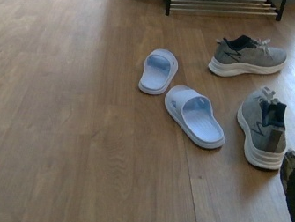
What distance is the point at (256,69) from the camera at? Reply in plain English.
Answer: The estimated depth of the point at (256,69) from the camera is 113.9 cm.
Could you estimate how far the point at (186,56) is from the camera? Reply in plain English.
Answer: Along the camera's viewing axis, the point at (186,56) is 122.6 cm out.
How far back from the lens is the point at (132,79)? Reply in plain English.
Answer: The camera is separated from the point at (132,79) by 109.1 cm.
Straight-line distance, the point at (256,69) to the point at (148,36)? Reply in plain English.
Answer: Between the point at (256,69) and the point at (148,36), the distance is 42.0 cm.
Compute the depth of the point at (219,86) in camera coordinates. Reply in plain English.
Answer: Measured from the camera, the point at (219,86) is 109.0 cm away.
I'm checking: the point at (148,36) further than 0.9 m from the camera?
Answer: yes
